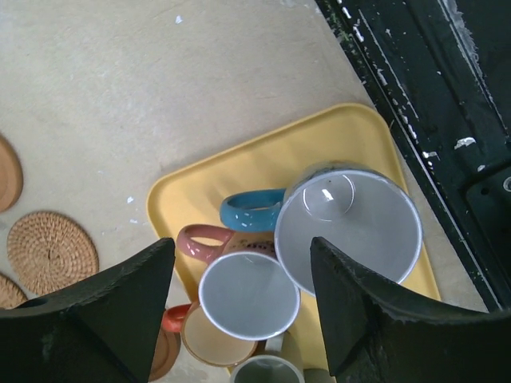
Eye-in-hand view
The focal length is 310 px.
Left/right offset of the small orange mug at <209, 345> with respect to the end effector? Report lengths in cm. 3.5 to the left
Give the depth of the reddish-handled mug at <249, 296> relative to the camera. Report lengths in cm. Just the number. 24.6
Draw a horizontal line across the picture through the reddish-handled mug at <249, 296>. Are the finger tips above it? yes
